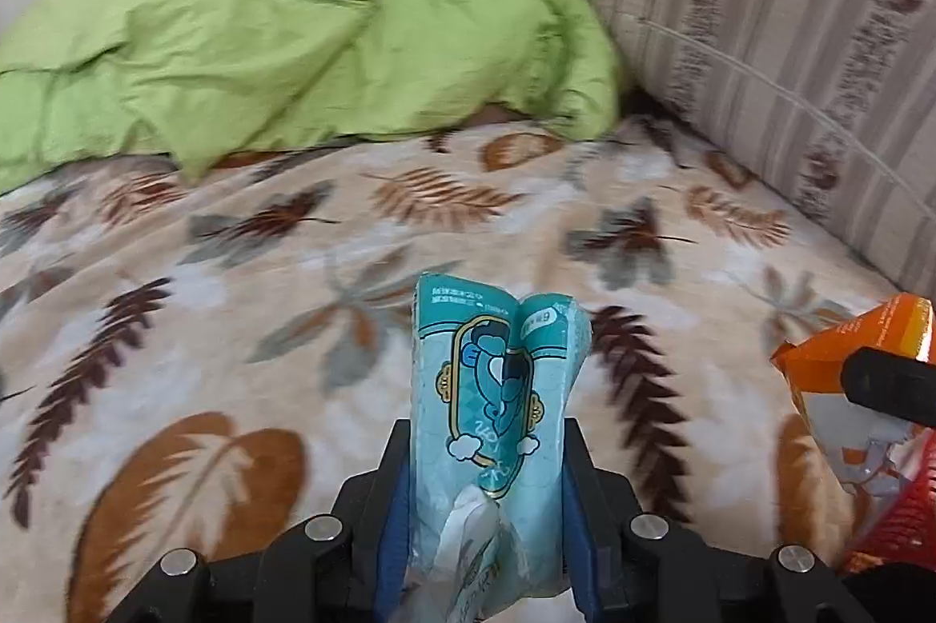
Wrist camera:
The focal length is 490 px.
Please check if the upright blue wrapper's width goes beyond 6 centimeters.

No.

nearer the camera? the striped cushion or the green quilt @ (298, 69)

The striped cushion.

Which is further into the scene, the leaf-patterned blanket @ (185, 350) or the upright blue wrapper?

The leaf-patterned blanket.

